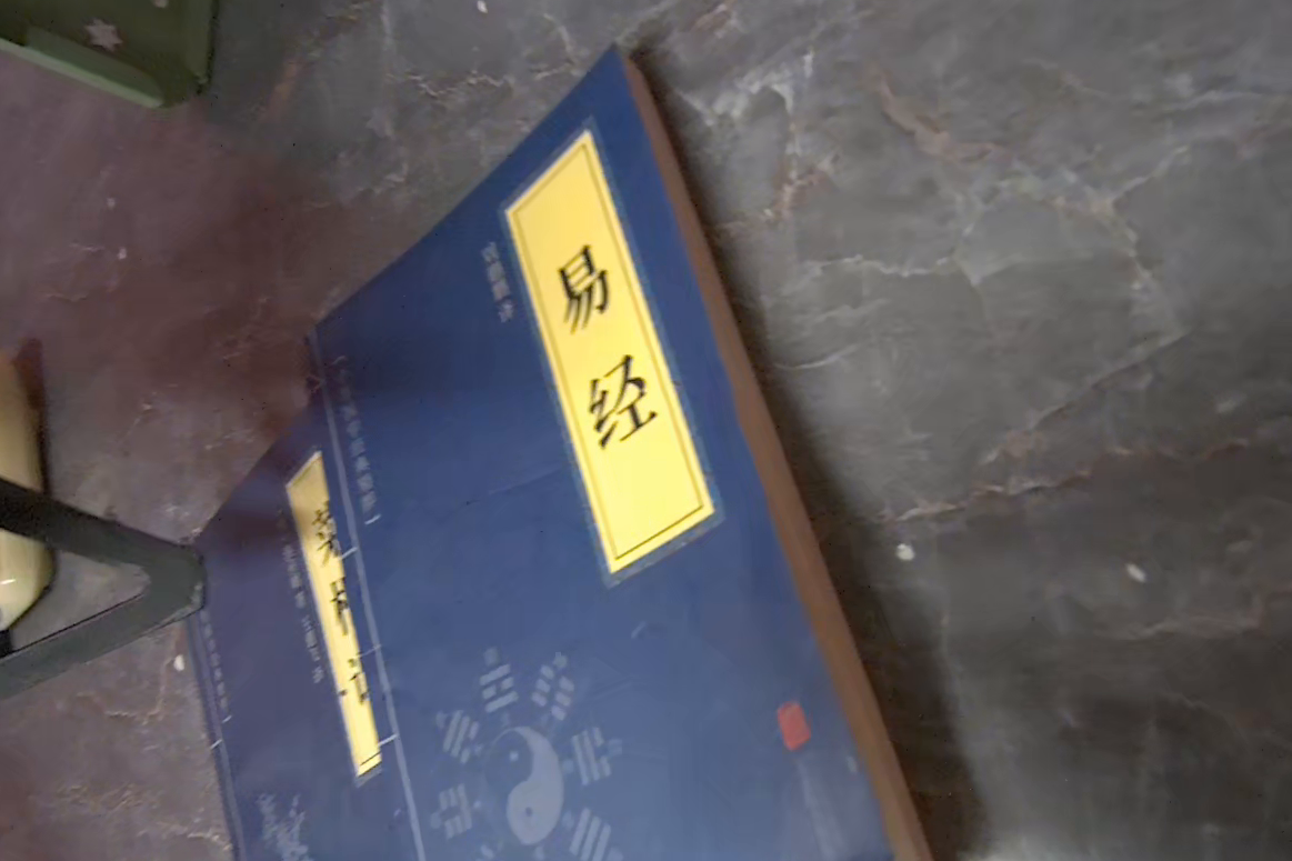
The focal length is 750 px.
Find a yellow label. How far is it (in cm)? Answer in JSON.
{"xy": [644, 483], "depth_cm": 16.0}
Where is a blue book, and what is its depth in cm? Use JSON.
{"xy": [533, 673], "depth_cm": 17.5}
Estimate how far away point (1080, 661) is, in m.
0.126
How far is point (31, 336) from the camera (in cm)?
40.8
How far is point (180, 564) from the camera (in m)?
0.203
